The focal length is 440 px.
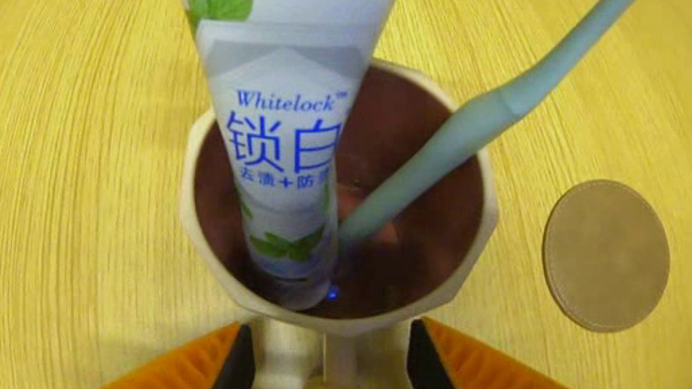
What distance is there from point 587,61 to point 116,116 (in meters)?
0.360

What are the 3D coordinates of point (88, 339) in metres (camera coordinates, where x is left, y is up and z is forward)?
(0.141, -0.096, 0.197)

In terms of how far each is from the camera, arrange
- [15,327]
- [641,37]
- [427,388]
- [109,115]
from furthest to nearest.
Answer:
[641,37] > [109,115] > [15,327] > [427,388]

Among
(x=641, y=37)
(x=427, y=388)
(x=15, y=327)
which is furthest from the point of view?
(x=641, y=37)

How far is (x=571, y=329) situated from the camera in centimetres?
22.6

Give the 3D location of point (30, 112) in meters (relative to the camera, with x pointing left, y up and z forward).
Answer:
(0.221, 0.059, 0.237)

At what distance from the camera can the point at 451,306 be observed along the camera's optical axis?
22.7cm

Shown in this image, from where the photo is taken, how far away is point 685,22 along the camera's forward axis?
1.146 ft

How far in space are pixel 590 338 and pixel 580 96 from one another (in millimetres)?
198

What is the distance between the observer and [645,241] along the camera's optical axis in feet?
0.811

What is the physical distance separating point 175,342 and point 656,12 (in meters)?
0.552

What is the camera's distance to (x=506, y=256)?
23.9 centimetres

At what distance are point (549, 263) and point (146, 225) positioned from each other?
0.237 meters

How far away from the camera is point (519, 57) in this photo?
0.962 ft

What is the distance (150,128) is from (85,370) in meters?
0.171

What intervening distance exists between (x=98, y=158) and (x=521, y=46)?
0.315 metres

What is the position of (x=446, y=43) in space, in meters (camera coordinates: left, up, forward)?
(-0.074, 0.123, 0.290)

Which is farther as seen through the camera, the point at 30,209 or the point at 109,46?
the point at 109,46

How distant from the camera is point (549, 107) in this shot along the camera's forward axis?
0.916ft

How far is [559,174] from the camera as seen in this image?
26.0 cm

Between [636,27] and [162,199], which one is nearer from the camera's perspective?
[162,199]

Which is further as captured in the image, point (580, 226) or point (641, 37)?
point (641, 37)

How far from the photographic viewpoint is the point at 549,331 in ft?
0.739
